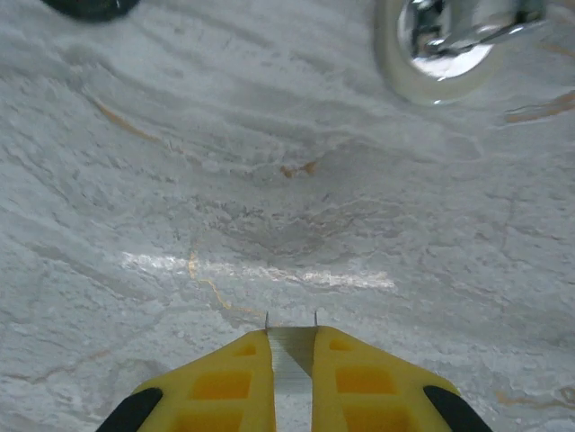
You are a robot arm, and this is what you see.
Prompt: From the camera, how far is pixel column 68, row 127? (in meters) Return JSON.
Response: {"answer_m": 0.115}

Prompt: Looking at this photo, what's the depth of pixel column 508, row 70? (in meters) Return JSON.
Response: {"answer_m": 0.108}

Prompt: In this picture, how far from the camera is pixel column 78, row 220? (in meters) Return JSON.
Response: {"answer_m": 0.124}

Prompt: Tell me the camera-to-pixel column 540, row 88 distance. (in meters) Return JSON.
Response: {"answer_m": 0.110}

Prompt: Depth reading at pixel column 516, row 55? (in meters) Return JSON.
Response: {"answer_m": 0.107}

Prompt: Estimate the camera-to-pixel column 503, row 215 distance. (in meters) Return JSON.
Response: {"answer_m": 0.122}

